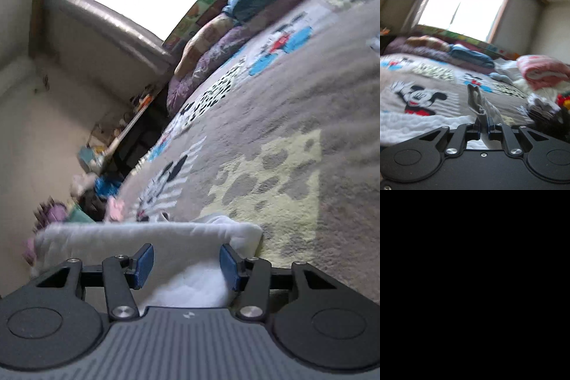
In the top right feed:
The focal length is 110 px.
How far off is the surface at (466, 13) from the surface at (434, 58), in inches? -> about 39.5 inches
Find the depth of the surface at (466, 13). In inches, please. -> about 53.5 inches
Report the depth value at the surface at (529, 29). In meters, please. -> about 1.556 meters
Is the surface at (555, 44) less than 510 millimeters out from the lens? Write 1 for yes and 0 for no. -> 0
